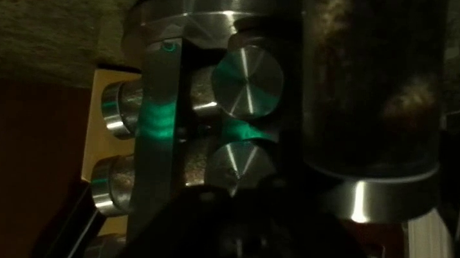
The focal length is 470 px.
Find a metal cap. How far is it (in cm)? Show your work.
Pixel: (249, 77)
Endpoints: (214, 94), (282, 71)
Apparent size = sqrt((282 - 214)^2 + (94 - 71)^2) = 72 px
Physical size: about 4.4 cm
Distance = focal length * physical size / apparent size = 470 * 4.4 / 72 = 28.7 cm
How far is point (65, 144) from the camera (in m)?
0.537
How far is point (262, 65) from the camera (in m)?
0.275
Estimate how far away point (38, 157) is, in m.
0.523
